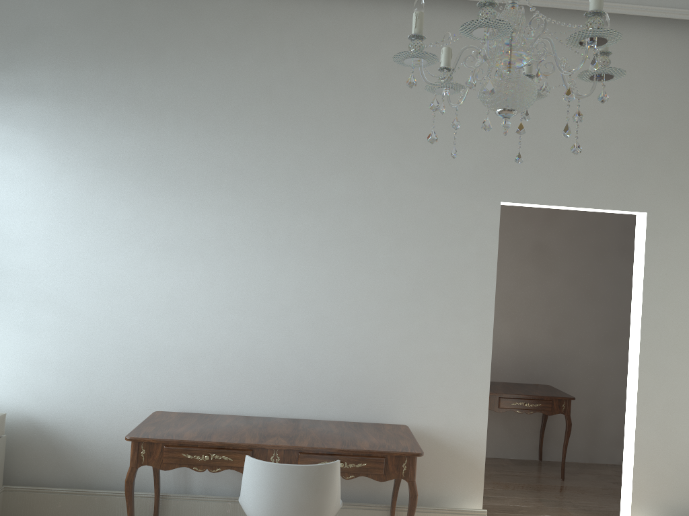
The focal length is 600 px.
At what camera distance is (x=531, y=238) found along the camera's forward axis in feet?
17.2

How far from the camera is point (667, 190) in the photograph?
3.63 m

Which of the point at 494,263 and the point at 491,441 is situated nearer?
the point at 494,263

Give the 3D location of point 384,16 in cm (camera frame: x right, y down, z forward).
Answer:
(24, -145, 358)

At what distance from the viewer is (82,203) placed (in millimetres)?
3466

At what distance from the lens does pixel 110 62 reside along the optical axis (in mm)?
3495

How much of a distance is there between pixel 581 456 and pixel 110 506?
3882mm

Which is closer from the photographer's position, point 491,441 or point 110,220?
point 110,220

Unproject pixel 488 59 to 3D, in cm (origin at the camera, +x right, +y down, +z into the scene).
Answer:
(34, -47, 141)

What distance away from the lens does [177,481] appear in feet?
11.3

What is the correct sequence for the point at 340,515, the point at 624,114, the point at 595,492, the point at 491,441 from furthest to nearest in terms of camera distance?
the point at 491,441, the point at 595,492, the point at 624,114, the point at 340,515

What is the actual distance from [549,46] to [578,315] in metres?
2.55

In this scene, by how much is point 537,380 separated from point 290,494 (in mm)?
3355

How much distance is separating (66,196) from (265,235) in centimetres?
117

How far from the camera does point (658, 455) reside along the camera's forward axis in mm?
3592

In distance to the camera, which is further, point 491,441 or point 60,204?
point 491,441

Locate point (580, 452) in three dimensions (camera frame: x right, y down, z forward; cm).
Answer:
(206, 170, 521)

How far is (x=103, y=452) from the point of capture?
3439mm

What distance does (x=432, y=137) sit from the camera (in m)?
1.62

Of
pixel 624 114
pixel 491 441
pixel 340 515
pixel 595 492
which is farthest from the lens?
pixel 491 441

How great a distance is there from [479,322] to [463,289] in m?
0.22

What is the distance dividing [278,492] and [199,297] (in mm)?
1394
